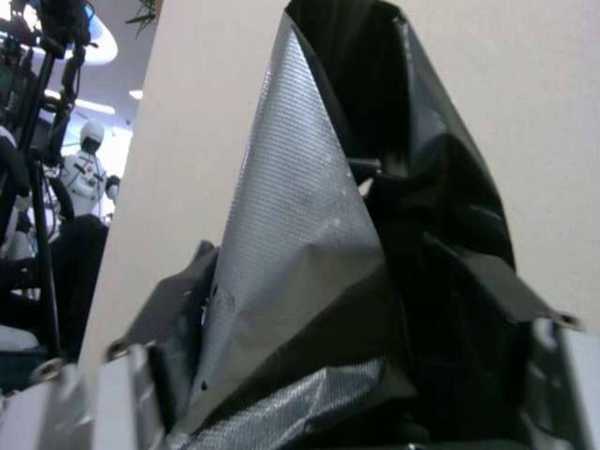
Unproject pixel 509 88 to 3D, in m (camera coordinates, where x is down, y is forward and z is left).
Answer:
(-0.090, 0.263, -0.182)

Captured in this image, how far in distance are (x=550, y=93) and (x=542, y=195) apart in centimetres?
6.6

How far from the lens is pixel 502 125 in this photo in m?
0.261

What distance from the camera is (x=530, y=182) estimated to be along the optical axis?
24.5 centimetres

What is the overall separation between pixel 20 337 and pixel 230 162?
79.6cm

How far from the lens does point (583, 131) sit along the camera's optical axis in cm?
23.4

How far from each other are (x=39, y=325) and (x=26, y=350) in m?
0.060

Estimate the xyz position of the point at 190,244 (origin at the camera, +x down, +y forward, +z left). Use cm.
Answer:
(1.9, 41.9, 15.3)

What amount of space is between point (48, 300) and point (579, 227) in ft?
3.622

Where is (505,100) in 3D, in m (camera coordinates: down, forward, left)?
(-0.082, 0.263, -0.178)

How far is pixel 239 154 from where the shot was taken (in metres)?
0.404

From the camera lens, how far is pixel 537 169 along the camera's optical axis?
0.803 ft

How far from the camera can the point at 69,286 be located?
94.6 cm

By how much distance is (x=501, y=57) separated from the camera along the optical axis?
0.269m

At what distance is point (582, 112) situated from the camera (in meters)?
0.236

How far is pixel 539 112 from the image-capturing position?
0.819ft
